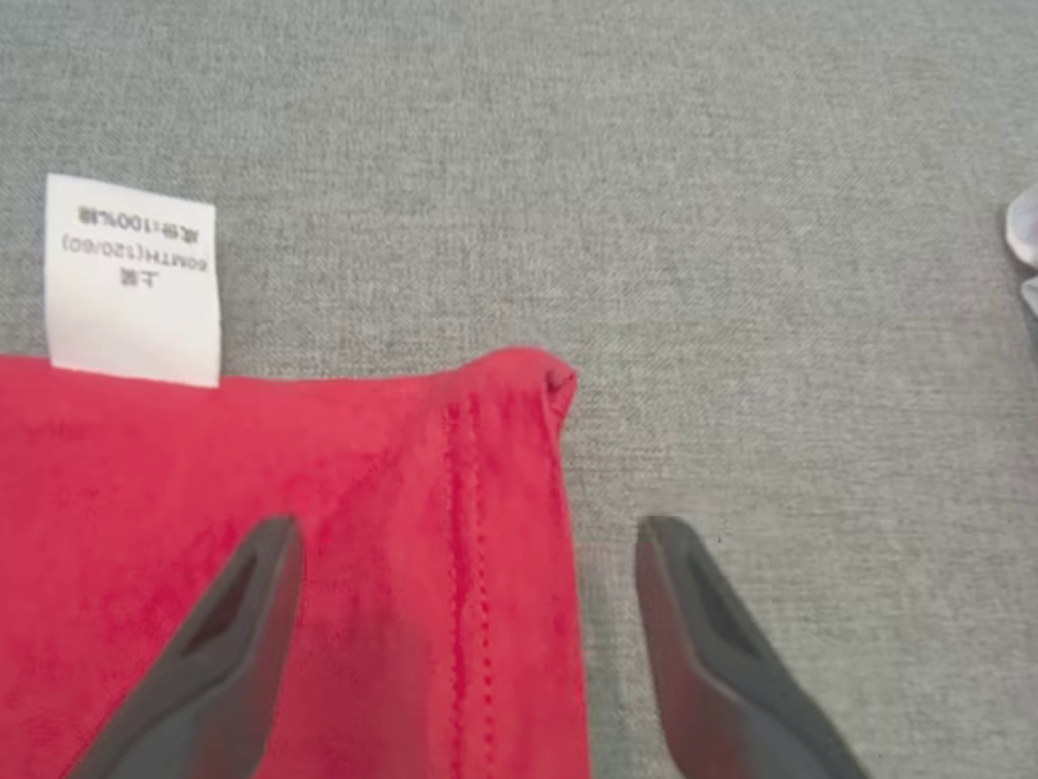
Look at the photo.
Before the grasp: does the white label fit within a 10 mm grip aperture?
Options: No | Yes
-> No
